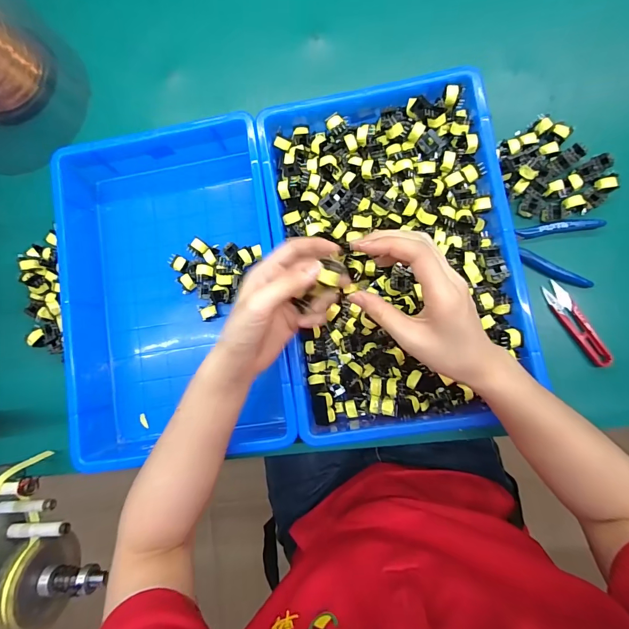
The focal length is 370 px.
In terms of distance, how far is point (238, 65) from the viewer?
50.4cm

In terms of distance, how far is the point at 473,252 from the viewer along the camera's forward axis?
382 millimetres

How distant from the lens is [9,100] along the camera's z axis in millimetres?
488

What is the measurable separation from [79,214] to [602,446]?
1.929ft

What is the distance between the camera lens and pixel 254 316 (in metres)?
0.277

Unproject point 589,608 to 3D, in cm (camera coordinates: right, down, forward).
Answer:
(16.5, 17.6, 22.8)

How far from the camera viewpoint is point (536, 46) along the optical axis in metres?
0.442

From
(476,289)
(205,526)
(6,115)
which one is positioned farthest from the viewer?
(205,526)

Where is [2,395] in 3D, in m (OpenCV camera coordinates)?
(-0.431, 0.112, 0.505)

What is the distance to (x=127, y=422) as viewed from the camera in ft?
1.470

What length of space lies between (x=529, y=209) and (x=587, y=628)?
369 mm

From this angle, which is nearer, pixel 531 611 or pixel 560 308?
pixel 531 611

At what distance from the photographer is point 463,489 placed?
480 mm

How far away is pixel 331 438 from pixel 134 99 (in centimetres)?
51.4

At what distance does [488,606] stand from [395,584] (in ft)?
0.210

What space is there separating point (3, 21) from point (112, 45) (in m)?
0.119

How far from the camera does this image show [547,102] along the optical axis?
435 mm

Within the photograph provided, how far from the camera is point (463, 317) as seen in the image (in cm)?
26.7

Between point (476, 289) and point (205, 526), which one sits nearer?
point (476, 289)

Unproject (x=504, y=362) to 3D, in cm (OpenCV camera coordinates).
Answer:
(15.0, 3.7, 29.6)

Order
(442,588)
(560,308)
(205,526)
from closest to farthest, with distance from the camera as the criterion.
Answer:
(442,588) < (560,308) < (205,526)

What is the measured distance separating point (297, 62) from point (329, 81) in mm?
52
